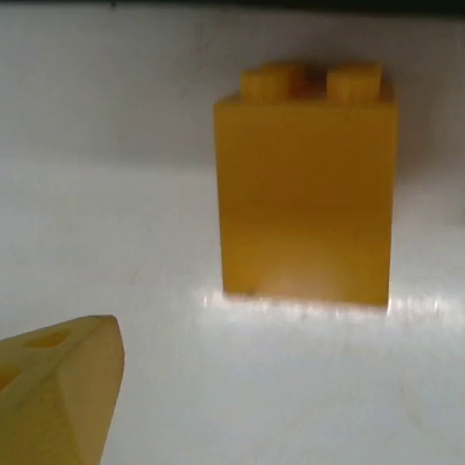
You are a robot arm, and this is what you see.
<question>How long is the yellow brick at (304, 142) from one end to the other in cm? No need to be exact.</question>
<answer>approx. 5 cm</answer>
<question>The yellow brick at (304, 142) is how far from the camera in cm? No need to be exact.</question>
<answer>approx. 9 cm</answer>
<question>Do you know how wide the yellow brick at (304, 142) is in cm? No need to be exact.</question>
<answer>approx. 3 cm</answer>
